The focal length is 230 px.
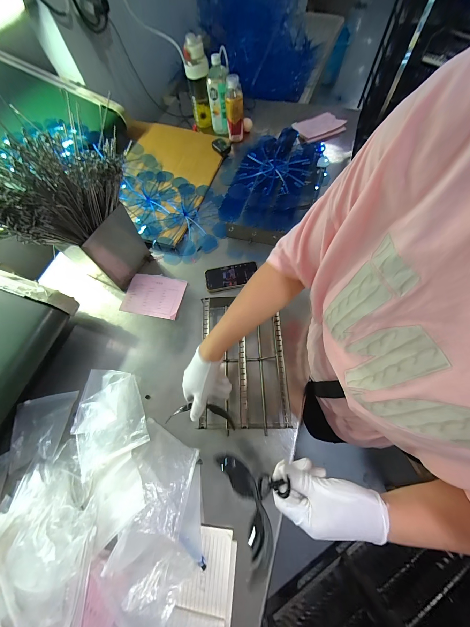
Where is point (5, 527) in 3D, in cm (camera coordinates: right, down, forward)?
(-40.4, 37.7, 40.8)

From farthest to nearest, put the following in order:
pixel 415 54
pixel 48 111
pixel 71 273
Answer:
pixel 48 111
pixel 415 54
pixel 71 273

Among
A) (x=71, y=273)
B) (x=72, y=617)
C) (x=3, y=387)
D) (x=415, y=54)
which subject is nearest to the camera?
(x=72, y=617)

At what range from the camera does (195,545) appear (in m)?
0.428

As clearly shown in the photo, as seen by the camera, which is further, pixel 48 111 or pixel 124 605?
pixel 48 111

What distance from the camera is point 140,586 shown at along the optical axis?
15.05 inches

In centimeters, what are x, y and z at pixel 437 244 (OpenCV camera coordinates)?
(17.0, -5.8, 19.5)

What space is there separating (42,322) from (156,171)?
65.8 centimetres

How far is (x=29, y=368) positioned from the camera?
54.5 cm

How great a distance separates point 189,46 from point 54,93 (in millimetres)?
540

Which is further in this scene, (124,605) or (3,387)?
(3,387)

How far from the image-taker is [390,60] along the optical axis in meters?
1.572

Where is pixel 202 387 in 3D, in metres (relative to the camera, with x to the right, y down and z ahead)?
(-0.058, 0.130, 0.409)

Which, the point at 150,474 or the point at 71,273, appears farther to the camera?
the point at 71,273

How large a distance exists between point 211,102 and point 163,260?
0.659 metres

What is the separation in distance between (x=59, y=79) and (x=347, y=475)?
6.680 feet

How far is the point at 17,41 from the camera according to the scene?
0.779 m

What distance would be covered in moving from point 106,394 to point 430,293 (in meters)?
0.604

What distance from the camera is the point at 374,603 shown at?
0.726 m

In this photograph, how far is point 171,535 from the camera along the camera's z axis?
424mm

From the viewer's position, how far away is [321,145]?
0.913m

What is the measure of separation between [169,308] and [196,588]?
57.1cm

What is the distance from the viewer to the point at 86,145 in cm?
79.6
